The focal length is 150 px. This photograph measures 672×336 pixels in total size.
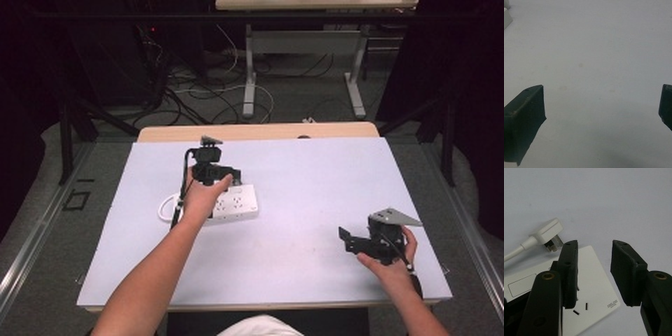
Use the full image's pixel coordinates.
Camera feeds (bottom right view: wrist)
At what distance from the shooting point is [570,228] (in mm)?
222

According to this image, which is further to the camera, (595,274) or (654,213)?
(654,213)

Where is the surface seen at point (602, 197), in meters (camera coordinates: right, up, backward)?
(0.026, 0.095, -0.264)

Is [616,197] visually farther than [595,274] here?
Yes

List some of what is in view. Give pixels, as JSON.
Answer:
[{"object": "white power strip", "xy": [523, 290]}]

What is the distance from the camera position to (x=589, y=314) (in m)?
0.166

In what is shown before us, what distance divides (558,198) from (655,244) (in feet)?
0.595

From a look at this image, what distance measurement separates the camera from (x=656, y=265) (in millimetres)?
252

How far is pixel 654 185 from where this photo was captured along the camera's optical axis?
32.4 cm

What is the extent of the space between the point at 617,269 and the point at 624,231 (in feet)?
0.534

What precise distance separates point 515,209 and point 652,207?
246 millimetres

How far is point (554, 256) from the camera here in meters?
0.202

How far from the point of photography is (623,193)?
283 mm

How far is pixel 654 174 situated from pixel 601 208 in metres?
0.182

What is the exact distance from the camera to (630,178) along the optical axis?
0.305m

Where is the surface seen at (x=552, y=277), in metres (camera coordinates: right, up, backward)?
(-0.017, -0.012, -0.073)

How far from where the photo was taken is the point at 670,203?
1.056 ft

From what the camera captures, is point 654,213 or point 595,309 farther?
point 654,213
